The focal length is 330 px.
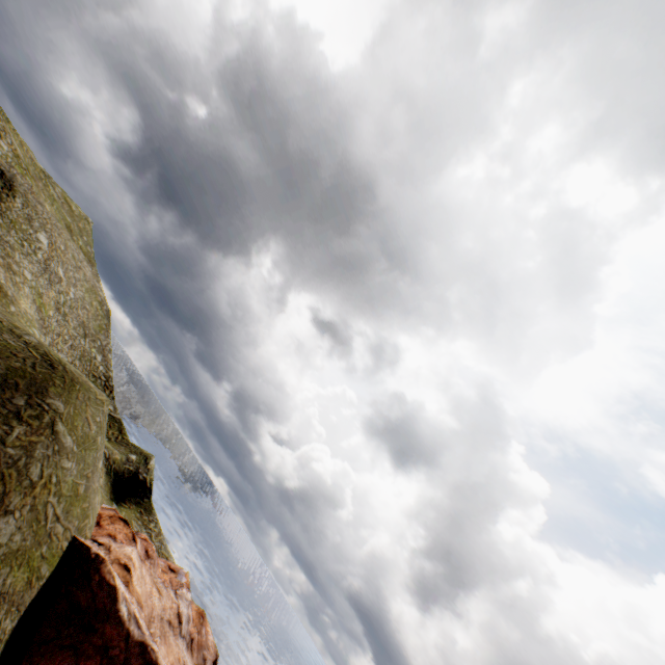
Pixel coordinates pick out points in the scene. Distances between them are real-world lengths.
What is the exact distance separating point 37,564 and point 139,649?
7752mm

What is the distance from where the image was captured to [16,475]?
17.6m

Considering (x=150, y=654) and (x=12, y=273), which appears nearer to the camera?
(x=150, y=654)

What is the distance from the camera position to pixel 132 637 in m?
19.8

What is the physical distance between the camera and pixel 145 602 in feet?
80.9

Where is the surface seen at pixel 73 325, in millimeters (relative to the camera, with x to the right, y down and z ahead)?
(-35062, -913, 44969)

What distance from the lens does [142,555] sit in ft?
88.4

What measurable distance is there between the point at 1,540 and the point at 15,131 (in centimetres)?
6079

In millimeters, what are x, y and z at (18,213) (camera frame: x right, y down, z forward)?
(-36483, -13809, 38594)

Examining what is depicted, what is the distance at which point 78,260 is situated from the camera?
53.8 m

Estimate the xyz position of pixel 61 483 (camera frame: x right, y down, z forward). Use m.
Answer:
(-16.57, 9.26, 20.36)

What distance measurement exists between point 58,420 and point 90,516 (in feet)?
25.8

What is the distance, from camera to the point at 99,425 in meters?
24.8

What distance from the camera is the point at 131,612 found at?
67.9ft

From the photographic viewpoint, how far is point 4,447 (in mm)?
17484

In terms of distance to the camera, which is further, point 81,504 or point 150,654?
point 81,504

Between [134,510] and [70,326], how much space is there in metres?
25.3

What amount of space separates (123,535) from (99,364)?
31.7 m

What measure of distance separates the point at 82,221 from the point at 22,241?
39.3 m

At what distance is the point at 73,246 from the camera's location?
55.5m

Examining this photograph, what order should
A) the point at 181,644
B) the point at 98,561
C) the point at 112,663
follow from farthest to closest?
the point at 181,644 > the point at 98,561 > the point at 112,663

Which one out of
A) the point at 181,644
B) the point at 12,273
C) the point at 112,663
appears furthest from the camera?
the point at 12,273

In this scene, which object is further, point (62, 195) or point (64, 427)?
point (62, 195)
